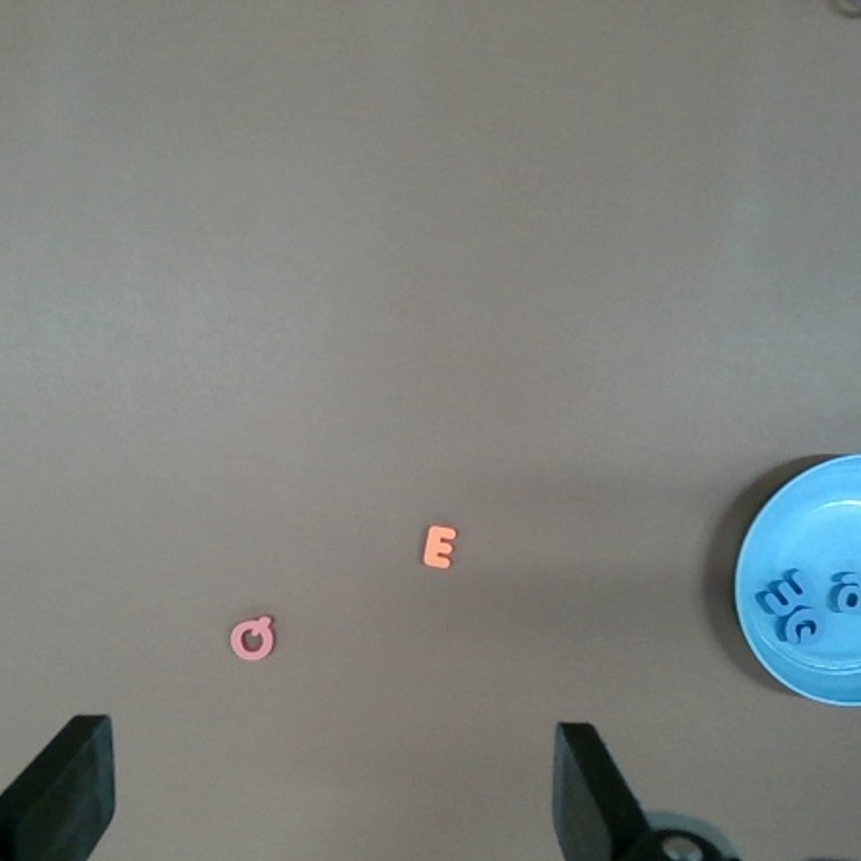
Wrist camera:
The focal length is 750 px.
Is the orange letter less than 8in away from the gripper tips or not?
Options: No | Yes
No
